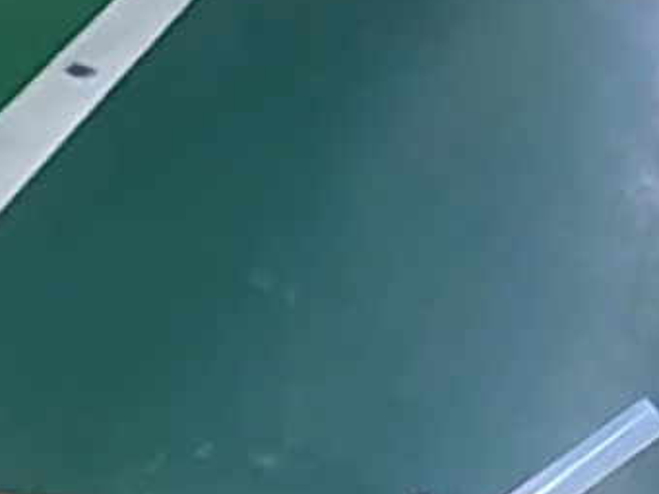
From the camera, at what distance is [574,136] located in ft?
2.338

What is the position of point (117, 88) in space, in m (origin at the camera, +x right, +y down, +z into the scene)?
(-0.107, -0.081, 0.728)

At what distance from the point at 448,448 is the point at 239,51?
316 millimetres

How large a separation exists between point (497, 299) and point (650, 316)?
6.5 cm

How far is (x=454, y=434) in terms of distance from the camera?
53.1cm

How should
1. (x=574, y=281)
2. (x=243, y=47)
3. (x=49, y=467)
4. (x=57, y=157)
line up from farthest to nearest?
(x=243, y=47)
(x=57, y=157)
(x=574, y=281)
(x=49, y=467)

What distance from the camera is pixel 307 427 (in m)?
0.535

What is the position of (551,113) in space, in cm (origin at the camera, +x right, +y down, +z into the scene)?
(11.7, -7.0, 74.1)

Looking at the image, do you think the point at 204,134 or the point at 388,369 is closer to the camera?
the point at 388,369

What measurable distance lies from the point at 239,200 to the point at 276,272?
68mm

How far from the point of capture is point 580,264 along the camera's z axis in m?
0.616

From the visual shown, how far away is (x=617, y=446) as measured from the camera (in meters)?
0.395

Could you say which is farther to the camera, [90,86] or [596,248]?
[90,86]

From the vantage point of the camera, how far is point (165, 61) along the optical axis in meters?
0.750

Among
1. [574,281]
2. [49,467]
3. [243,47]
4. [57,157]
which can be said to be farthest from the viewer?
[243,47]

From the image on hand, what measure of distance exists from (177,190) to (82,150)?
0.162 ft

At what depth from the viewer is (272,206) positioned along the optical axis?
26.20 inches

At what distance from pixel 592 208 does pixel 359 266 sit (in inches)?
4.72

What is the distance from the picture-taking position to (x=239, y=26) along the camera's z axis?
0.786 meters

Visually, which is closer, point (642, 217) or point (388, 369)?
point (388, 369)

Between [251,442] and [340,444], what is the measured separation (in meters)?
0.033

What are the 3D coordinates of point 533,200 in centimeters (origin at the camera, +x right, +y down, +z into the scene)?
(9.6, -2.2, 66.6)

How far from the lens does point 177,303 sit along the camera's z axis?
0.607 meters
